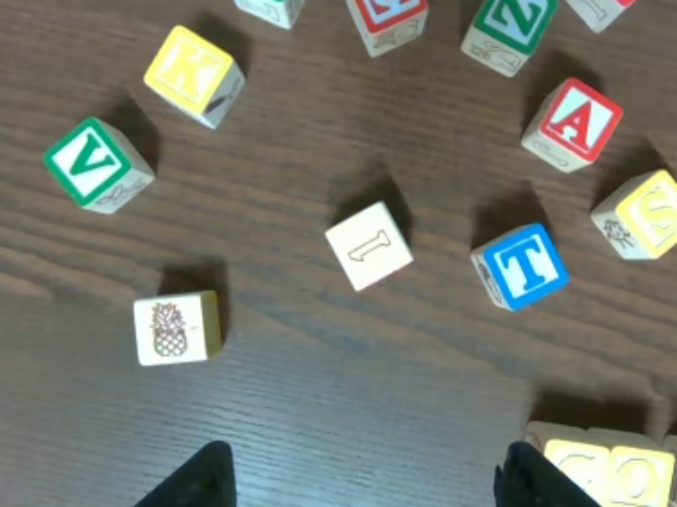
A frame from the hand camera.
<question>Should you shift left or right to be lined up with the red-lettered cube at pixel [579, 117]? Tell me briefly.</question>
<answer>Right for the red-lettered cube at pixel [579, 117].</answer>
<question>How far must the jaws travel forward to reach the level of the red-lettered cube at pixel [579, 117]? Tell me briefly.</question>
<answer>0.192 m in the pointing direction.</answer>
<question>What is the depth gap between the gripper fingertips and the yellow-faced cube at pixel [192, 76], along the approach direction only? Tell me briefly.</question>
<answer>Roughly 0.196 m.</answer>
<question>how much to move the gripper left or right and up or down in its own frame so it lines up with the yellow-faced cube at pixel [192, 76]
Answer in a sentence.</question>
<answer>The sideways and vertical offset from the gripper's axis to the yellow-faced cube at pixel [192, 76] is 0.074 m left and 0.037 m up.</answer>
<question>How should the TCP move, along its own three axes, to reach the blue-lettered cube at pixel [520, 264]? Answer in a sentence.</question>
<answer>It's 0.071 m right, 0.039 m down and 0.163 m forward.</answer>
